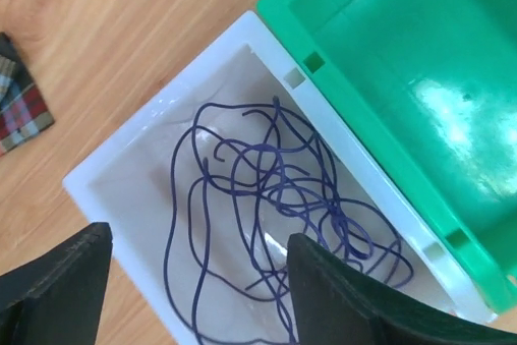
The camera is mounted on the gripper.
1. Direction check: does moving the white plastic bin at pixel x=244, y=71 to the green plastic bin at pixel x=451, y=31 mean going left or right in the image?
right
2. Would the fingertips move past the green plastic bin at pixel x=451, y=31 with the gripper advancing 30 cm?
yep
